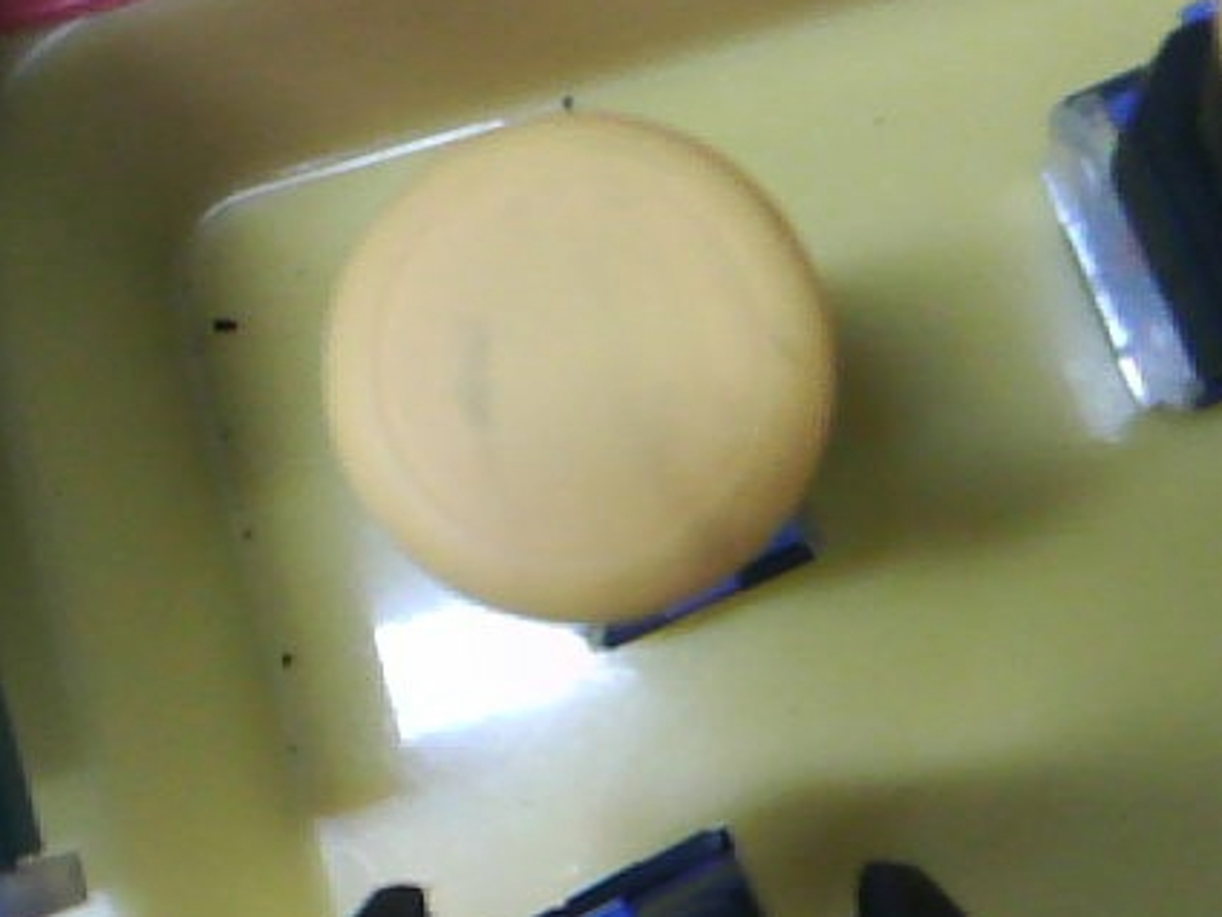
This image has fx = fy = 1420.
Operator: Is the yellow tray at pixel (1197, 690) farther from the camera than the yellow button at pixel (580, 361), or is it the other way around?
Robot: The yellow tray.
